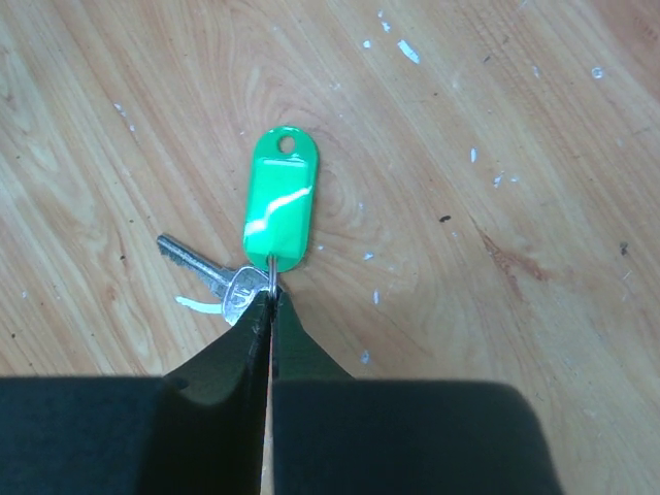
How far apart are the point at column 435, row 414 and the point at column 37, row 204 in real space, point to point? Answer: approx. 18 cm
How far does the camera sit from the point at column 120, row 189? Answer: approx. 16 cm
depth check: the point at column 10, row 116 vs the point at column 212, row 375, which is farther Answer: the point at column 10, row 116
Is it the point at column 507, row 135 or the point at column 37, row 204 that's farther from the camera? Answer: the point at column 37, row 204
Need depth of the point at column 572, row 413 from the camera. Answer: approx. 15 cm
